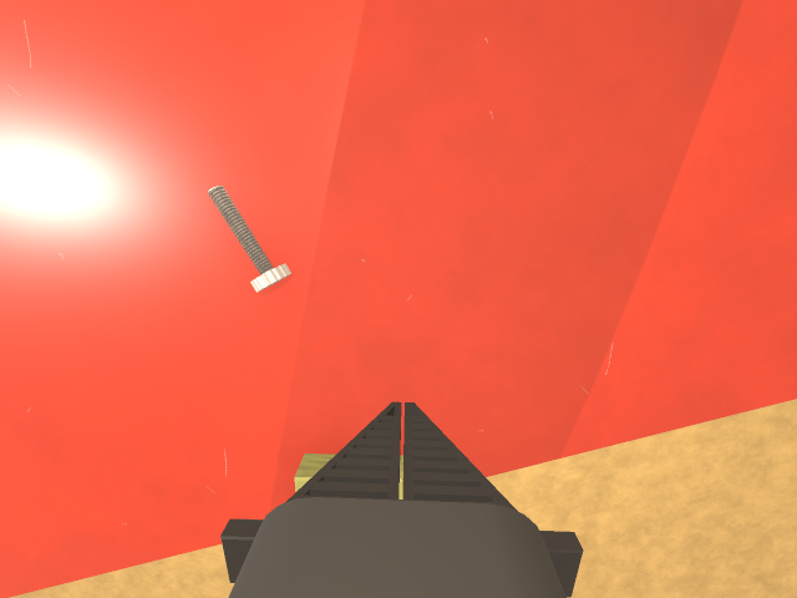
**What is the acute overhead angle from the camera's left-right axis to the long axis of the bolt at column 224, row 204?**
Roughly 61 deg.

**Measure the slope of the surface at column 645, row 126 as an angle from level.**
Roughly 0 deg.

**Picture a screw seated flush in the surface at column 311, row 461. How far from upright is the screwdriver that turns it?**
Roughly 90 deg.

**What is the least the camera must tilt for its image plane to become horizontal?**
Roughly 12 deg.

